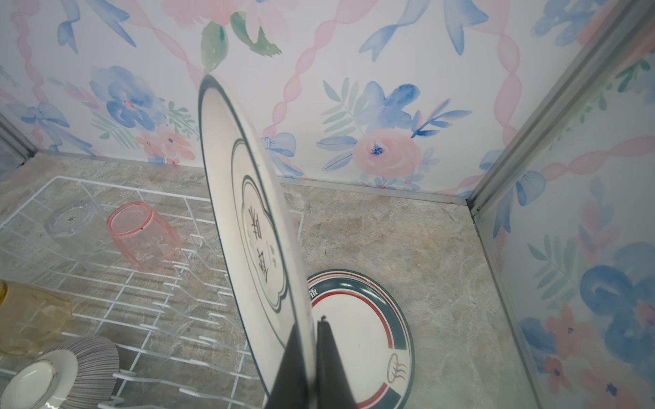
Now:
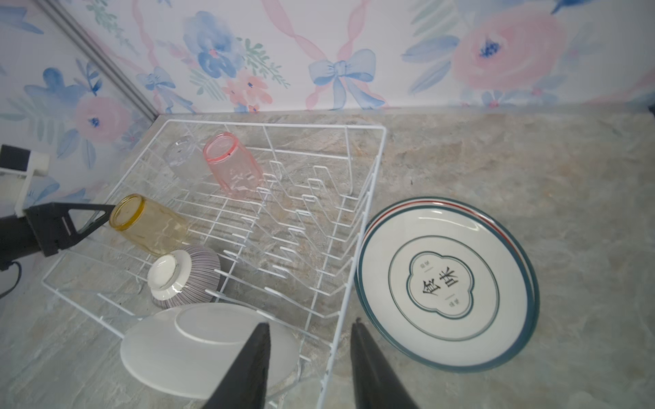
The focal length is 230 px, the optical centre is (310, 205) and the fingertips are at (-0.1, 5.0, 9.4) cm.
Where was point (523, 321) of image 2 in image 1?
[406, 377]
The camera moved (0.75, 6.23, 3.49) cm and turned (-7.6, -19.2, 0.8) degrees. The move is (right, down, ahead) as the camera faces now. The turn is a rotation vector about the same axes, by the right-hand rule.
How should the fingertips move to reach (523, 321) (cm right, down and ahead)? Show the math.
Match in image 1: (406, 377)
Lens distortion: small, but non-square pixels can throw off triangulation
Depth by eye ≈ 23.3 cm
Right of the camera ≈ 21.8 cm
Down from the camera ≈ 11.1 cm
From the fingertips = (right, down, depth) - fingertips = (21.8, 11.1, 23.3) - (-0.1, 5.0, 9.4) = (21.9, 6.1, 13.9) cm
Would closing now pinch that exact spot? no
